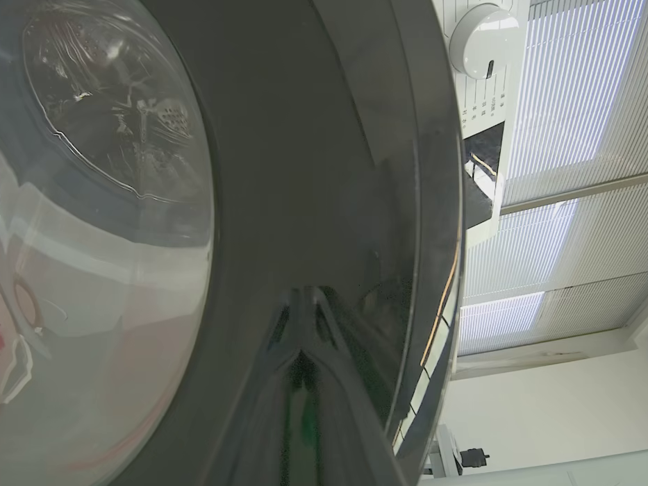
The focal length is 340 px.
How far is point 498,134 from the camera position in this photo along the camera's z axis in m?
0.354

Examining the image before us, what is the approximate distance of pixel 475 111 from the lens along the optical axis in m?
0.318

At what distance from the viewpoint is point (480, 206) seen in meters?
0.441

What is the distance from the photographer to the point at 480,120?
329 mm

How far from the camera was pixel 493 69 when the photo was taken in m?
0.282

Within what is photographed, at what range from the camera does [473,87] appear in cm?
29.7

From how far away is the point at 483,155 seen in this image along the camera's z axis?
1.223ft
